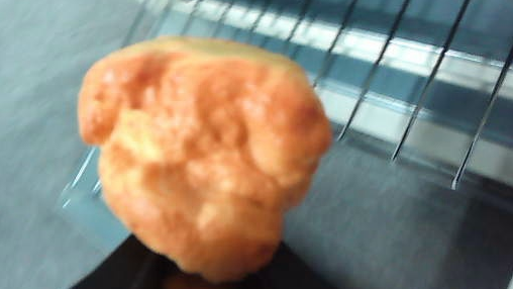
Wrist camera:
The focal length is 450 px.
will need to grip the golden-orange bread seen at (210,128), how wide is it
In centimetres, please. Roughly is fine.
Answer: 5
